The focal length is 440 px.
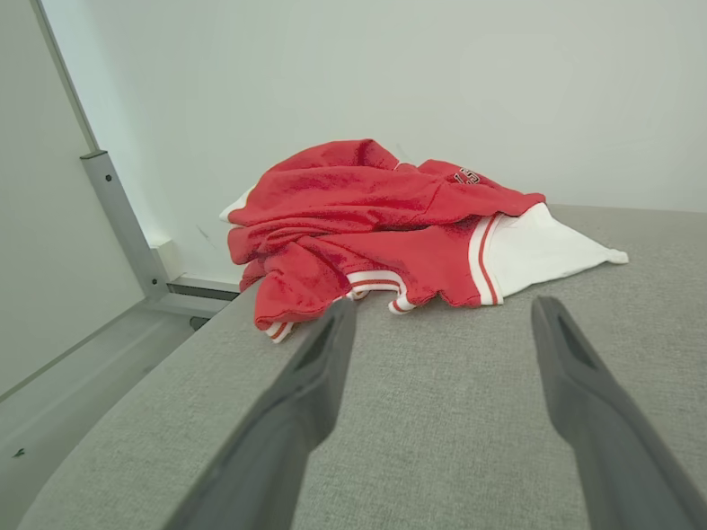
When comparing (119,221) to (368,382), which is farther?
(119,221)

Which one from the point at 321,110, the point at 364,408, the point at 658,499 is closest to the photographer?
the point at 658,499

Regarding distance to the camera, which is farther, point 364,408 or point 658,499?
point 364,408

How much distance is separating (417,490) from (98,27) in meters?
0.964

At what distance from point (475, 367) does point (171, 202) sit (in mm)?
870

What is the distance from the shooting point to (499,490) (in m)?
0.197

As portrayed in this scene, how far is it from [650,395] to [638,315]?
70mm

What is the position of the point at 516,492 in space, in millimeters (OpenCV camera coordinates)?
(78, 110, 193)

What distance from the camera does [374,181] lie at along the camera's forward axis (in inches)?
15.59

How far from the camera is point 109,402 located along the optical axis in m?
0.905

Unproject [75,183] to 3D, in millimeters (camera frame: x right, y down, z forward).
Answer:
(-475, -139, 859)

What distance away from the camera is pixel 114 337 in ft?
3.240

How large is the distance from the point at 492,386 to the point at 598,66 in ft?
1.664

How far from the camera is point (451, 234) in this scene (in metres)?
0.383

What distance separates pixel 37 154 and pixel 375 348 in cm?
75.9

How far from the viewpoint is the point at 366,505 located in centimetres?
20.9

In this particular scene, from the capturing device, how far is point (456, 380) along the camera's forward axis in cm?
25.7

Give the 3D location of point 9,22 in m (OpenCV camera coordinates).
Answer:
(-0.508, -0.362, 0.754)

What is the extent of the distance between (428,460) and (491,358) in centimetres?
7.9

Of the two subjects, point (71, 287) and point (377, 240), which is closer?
point (377, 240)

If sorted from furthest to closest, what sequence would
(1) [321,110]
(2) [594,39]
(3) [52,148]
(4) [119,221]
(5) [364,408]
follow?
(4) [119,221], (3) [52,148], (1) [321,110], (2) [594,39], (5) [364,408]

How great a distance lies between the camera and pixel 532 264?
1.097ft

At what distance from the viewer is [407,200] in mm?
388
